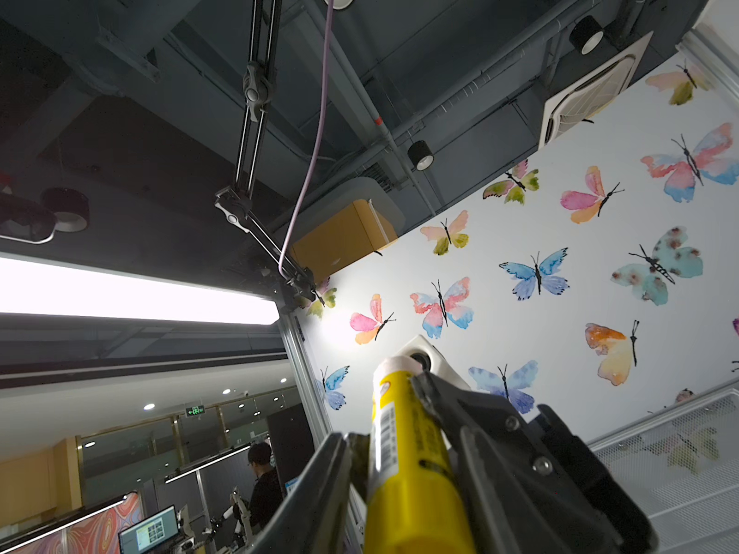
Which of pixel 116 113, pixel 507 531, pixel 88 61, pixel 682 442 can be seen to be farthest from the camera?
pixel 116 113

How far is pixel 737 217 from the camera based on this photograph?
0.494 meters

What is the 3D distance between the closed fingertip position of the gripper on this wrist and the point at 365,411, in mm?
657

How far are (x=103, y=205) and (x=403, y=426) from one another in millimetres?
3145

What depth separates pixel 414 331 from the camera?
0.716 m

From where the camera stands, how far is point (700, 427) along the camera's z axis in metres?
0.466

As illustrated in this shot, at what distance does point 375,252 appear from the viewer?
78.2 centimetres

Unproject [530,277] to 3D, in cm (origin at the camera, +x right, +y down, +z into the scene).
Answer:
(34.8, 0.2, 63.8)

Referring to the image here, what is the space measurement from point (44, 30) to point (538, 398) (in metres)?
1.896

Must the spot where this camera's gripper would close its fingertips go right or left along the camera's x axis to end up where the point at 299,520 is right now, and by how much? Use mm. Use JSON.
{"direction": "left", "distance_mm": 24}

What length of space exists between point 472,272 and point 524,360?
0.676 feet

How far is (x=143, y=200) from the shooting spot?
8.503ft

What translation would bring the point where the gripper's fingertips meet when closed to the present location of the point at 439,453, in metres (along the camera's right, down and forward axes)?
(0.010, -0.006, -0.013)

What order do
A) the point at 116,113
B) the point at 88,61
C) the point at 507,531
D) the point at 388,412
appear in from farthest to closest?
the point at 116,113 → the point at 88,61 → the point at 388,412 → the point at 507,531

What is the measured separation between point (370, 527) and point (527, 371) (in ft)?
2.119

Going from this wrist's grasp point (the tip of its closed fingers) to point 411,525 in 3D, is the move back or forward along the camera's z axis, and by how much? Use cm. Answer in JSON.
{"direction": "back", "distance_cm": 3.3}

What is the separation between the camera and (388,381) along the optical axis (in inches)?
4.63

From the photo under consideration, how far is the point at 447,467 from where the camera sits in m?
0.079

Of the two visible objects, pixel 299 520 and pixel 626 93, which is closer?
pixel 299 520

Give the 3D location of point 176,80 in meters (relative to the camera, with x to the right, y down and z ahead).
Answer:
(-0.982, -0.946, 1.685)

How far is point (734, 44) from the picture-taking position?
0.486 meters

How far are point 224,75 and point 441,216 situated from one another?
1.852 meters

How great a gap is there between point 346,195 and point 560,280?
1.980 metres

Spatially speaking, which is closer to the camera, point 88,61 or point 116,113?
point 88,61

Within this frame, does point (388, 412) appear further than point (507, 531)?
Yes

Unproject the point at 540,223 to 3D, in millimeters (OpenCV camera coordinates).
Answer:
(376, -109, 645)

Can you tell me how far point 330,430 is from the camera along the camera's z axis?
715 millimetres
